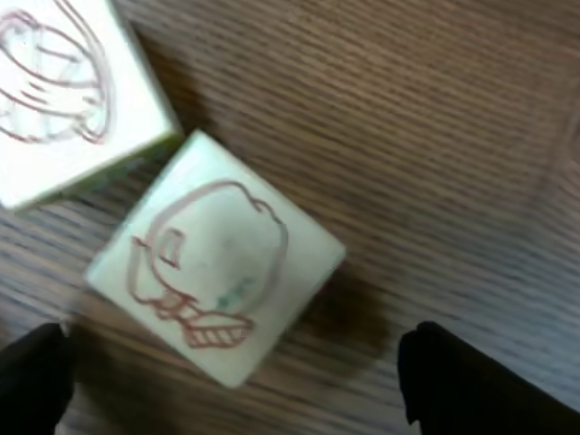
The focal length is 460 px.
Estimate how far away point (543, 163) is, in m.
0.10
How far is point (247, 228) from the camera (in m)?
0.07
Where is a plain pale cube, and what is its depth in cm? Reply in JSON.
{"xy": [214, 267], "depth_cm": 7.2}
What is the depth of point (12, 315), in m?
0.10
